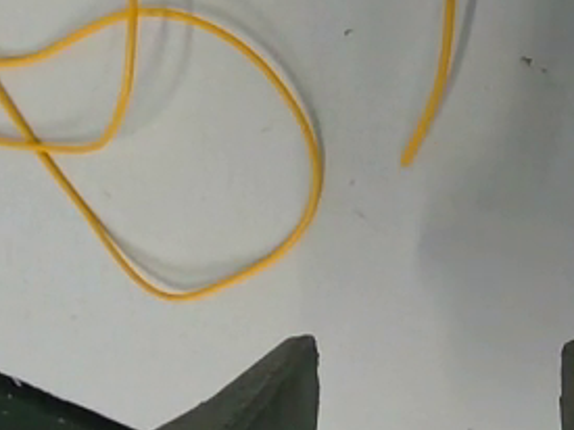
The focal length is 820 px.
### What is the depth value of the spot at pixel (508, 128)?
16cm

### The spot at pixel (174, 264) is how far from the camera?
23cm

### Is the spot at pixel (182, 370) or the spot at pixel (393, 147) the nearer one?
the spot at pixel (393, 147)

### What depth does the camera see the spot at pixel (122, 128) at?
22cm

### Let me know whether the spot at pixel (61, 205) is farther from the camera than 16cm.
yes

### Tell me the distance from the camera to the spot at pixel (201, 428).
10cm

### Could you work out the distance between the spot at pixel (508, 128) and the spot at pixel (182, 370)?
12cm

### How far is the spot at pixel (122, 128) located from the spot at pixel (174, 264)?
4cm

